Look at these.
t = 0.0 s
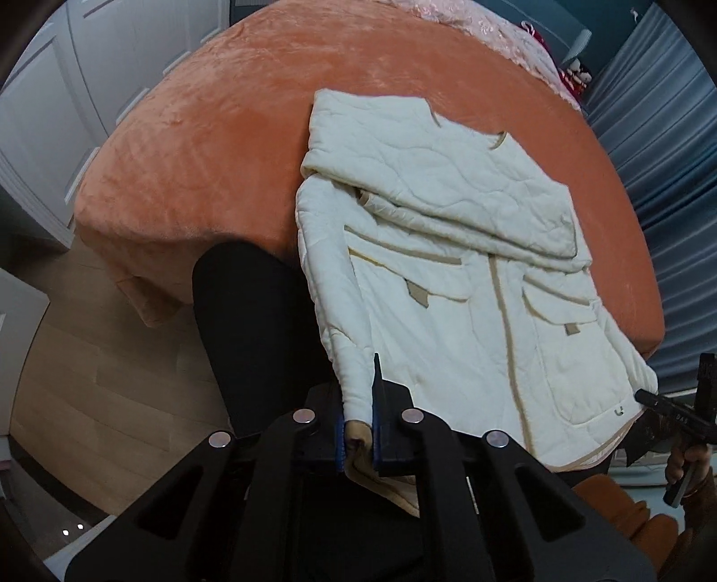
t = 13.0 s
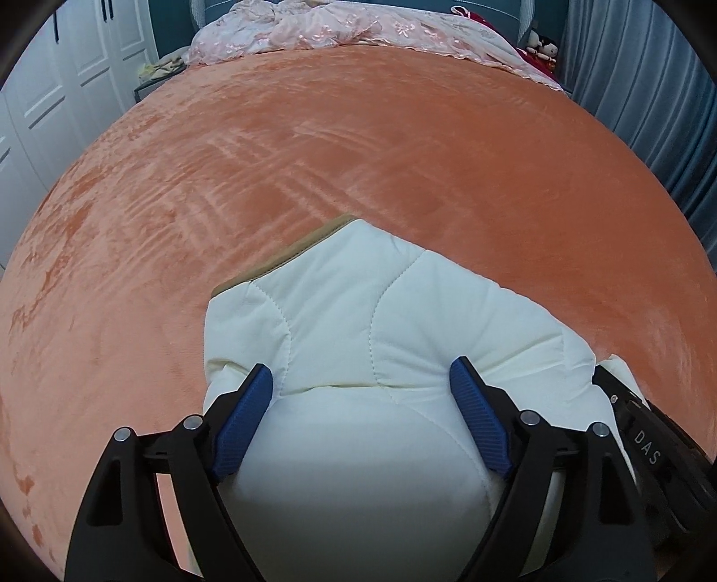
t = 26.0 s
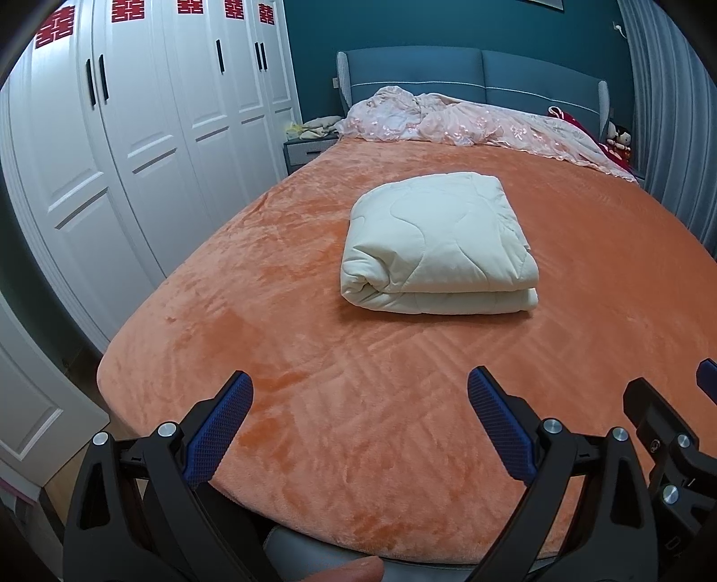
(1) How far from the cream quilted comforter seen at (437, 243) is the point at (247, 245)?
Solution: About 0.396 m apart.
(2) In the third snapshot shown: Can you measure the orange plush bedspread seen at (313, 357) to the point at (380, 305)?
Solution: Straight line: 0.102 m.
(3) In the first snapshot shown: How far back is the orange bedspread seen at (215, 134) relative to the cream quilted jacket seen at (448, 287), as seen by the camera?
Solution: About 0.041 m.
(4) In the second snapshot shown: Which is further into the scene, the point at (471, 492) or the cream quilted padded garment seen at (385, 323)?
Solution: The cream quilted padded garment seen at (385, 323) is further away.
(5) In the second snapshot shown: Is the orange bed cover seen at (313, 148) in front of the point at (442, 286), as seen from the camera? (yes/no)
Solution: no
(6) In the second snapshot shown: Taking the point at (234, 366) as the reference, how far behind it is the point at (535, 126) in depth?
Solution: Roughly 0.260 m.
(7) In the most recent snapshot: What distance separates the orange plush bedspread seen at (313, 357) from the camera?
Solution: 0.309 m or so.
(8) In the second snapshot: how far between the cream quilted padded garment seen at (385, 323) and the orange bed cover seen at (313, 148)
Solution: They're about 0.231 m apart.
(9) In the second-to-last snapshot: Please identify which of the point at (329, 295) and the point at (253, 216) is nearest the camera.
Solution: The nearer one is the point at (329, 295).
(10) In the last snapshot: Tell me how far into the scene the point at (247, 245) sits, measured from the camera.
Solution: Looks like 0.534 m.
